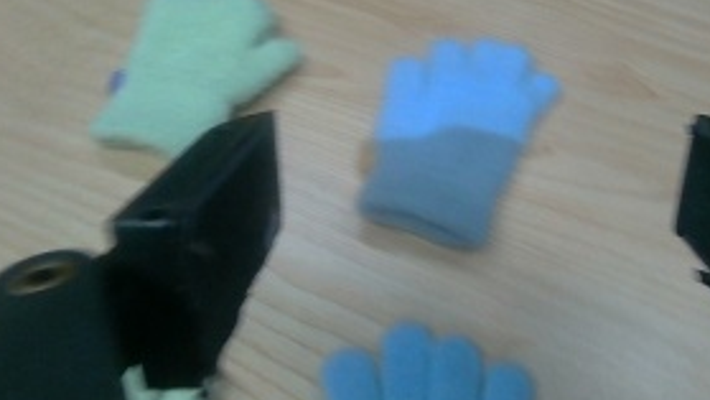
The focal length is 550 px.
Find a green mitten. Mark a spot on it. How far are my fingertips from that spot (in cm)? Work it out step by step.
Where the fingertips would meet: pixel (467, 164), depth ≈ 11.2 cm
Green mitten: pixel (192, 67), depth ≈ 26.9 cm
Forward = object depth − fingertip depth = 26.9 − 11.2 = 15.7 cm
Right of the fingertips ≈ -12.1 cm
Down from the fingertips ≈ -3.6 cm
Distance = √(forward² + right² + down²) = √(15.7² + (-12.1)² + (-3.6)²) = 20.1 cm
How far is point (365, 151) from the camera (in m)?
0.27
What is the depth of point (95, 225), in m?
0.24
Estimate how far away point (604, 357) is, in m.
0.21
